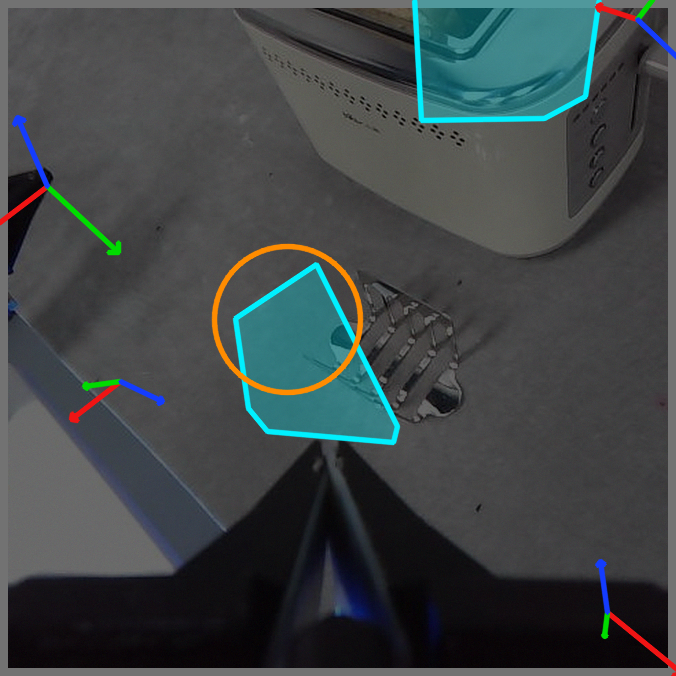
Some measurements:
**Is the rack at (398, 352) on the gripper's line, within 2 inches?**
no

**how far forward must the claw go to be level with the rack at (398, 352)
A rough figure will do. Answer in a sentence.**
Along where the gripper points, the separation between its tips and the rack at (398, 352) is 13 inches.

